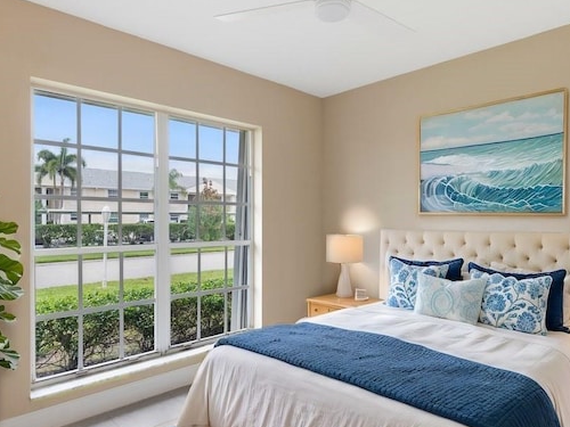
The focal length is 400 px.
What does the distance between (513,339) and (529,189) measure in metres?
1.27

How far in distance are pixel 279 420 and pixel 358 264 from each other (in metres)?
2.53

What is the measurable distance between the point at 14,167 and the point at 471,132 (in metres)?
3.38

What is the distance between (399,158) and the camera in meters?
3.88

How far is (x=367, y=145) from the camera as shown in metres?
4.15

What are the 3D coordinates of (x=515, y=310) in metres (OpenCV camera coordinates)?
(1.51, 0.63, 2.55)

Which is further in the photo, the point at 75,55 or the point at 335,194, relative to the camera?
the point at 335,194

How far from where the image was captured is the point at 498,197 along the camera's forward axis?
3193 mm

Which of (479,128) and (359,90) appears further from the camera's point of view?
(359,90)

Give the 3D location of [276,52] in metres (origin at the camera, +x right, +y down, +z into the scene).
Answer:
(-0.06, -1.33, 3.40)

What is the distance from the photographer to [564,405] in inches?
72.8

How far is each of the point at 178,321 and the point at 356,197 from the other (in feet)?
7.01

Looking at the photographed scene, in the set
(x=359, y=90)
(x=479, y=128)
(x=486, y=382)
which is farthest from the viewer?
(x=359, y=90)

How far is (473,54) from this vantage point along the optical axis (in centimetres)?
335

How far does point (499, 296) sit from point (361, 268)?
169cm

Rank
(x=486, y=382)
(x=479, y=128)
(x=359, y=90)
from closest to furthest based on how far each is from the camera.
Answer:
(x=486, y=382) → (x=479, y=128) → (x=359, y=90)

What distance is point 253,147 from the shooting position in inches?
161

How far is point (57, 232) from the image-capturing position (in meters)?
2.94

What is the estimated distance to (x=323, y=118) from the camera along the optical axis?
4.61m

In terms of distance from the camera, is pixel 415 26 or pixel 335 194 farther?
pixel 335 194

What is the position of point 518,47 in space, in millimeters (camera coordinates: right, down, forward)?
(1817, -1295, 3099)

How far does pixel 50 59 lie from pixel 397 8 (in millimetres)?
2312

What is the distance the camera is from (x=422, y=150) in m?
3.68
